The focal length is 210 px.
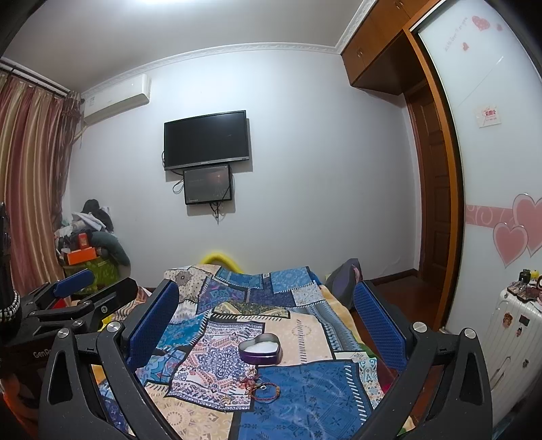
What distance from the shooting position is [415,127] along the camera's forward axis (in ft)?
5.15

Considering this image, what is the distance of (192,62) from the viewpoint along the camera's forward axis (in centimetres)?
153.4

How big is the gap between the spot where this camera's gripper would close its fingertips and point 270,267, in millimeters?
1673

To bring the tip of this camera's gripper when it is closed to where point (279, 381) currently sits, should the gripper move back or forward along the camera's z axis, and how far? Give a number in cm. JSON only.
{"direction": "forward", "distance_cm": 19.4}

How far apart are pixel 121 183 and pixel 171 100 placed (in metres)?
0.92

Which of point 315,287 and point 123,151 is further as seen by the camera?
point 123,151

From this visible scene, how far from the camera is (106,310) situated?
4.01 inches

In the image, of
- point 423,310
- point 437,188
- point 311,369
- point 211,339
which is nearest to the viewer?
point 311,369

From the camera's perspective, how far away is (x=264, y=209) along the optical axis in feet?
5.63

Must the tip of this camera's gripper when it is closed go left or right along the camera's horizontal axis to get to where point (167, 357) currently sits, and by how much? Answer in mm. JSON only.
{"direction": "left", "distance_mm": 217}

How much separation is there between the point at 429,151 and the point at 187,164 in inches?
87.92

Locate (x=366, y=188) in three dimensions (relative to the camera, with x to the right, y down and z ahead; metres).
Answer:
(0.937, -0.328, 1.746)

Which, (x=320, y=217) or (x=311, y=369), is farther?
(x=320, y=217)

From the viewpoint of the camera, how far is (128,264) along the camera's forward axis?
5.533 ft

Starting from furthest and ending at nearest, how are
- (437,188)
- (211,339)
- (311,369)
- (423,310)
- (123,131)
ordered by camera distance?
(123,131)
(437,188)
(423,310)
(211,339)
(311,369)

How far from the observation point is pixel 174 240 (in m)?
1.71

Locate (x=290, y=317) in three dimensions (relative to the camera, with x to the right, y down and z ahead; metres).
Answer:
(0.080, 0.286, 0.588)

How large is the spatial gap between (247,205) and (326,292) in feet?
3.42

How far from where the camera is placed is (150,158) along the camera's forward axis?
5.317 ft

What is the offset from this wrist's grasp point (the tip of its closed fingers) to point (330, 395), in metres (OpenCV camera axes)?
(0.113, 0.261, 0.128)

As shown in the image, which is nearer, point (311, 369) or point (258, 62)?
point (311, 369)

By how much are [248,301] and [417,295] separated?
165.2 cm

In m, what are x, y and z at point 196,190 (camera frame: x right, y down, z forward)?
(-0.542, -0.272, 1.601)

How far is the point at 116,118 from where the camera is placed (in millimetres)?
1548

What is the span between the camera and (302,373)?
0.33m

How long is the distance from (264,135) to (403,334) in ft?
5.84

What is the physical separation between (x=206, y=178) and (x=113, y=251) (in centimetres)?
108.9
